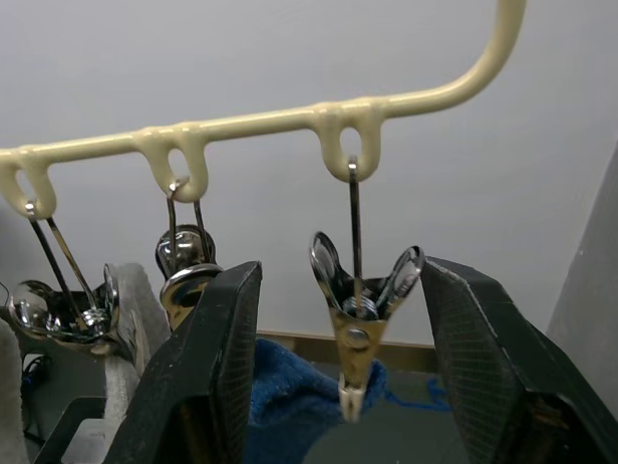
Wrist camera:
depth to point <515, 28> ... 9.5cm.
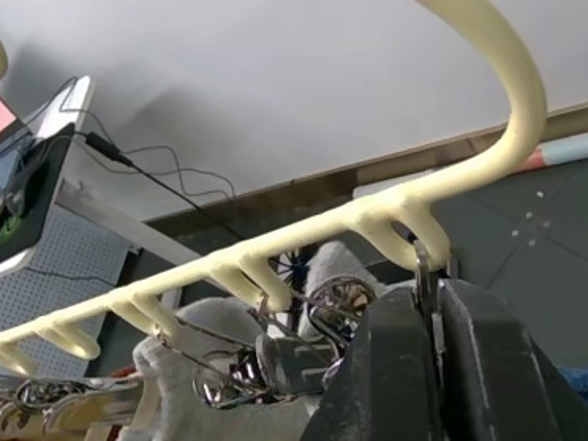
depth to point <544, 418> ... 6.1cm.
